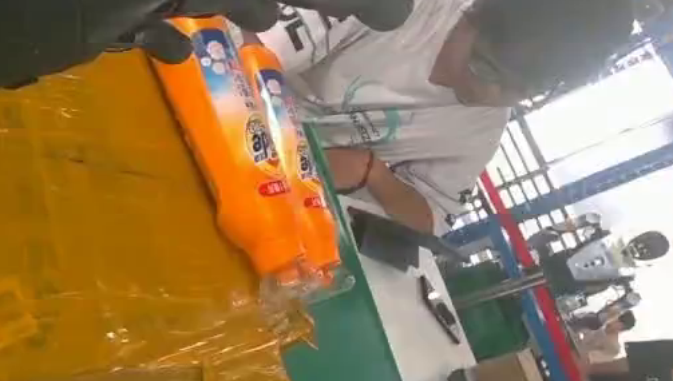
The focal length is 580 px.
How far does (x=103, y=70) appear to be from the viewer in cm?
46.2

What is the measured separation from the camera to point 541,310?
2.02 m

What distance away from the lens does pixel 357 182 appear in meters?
1.00

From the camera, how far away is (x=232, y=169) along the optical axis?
0.49 metres

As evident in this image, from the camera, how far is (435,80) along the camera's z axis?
1.00 m

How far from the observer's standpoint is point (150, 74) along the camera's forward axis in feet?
1.71
